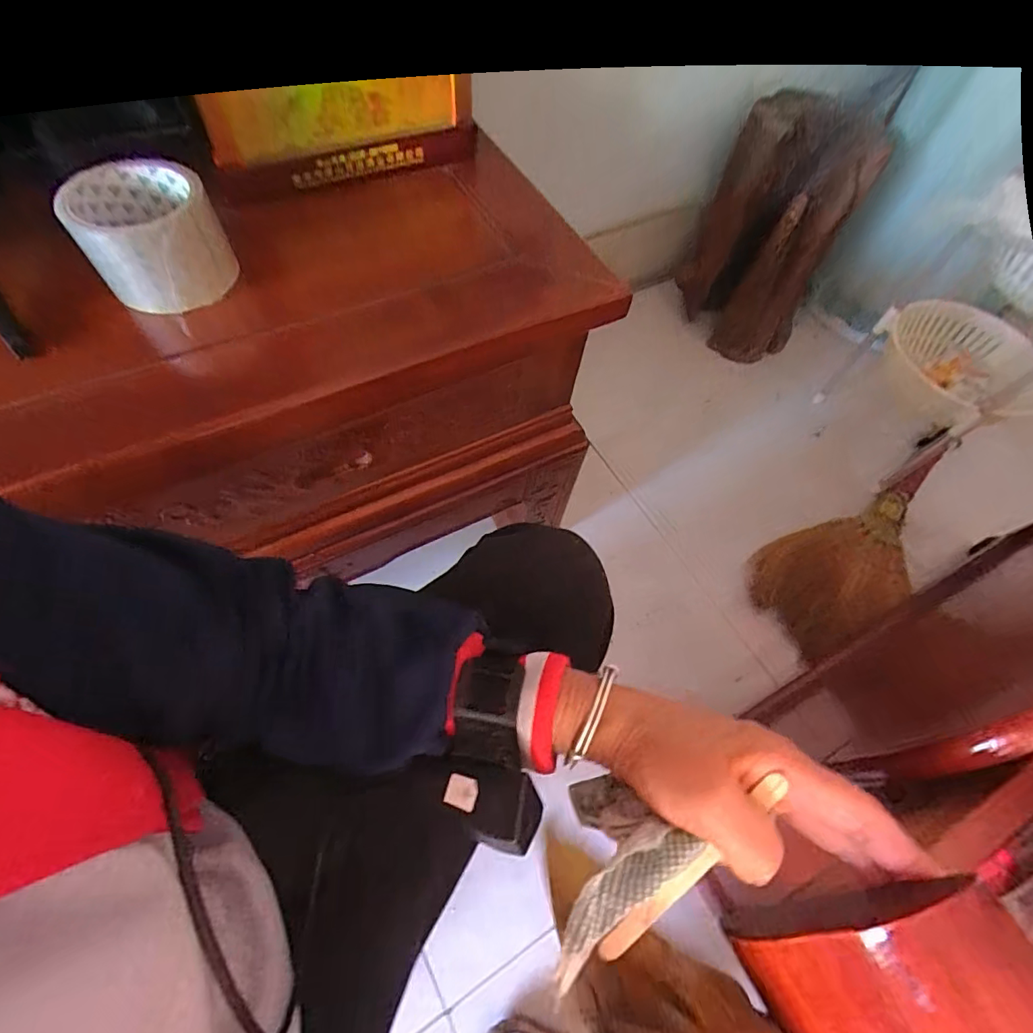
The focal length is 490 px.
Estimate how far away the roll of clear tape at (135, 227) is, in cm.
37.1
